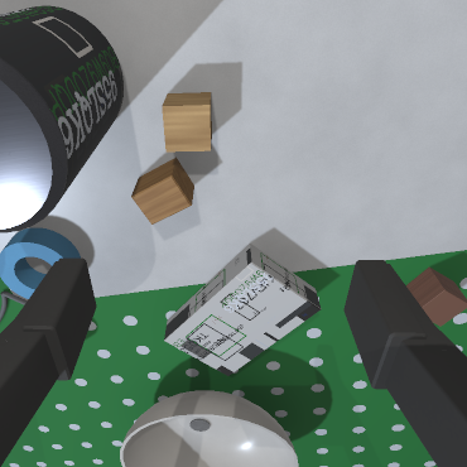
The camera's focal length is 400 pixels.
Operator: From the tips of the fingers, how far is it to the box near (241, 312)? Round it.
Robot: The Euclidean distance from the gripper fingertips to the box near (241, 312) is 19 cm.
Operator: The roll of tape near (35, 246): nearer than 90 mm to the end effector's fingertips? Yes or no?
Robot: No
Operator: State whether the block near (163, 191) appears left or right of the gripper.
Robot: With the gripper as reference, the block near (163, 191) sits to the left.
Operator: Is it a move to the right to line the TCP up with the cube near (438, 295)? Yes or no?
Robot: Yes
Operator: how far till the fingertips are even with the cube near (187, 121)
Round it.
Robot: Only counting the approach direction, the cube near (187, 121) is forward of the fingertip plane by 13 cm.
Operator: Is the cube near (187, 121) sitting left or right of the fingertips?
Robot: To reach the cube near (187, 121), the hand has to go left.
